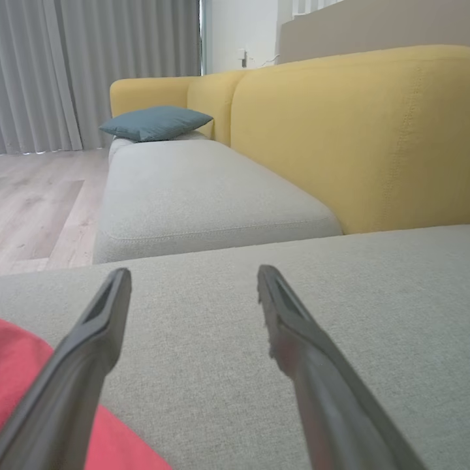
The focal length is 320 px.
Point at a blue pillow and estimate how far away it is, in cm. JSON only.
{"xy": [159, 123], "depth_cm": 165.0}
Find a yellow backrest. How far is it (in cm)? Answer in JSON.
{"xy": [380, 126], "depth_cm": 63.3}
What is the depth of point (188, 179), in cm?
87.2
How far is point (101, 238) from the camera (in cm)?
67.9
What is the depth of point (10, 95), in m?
3.176
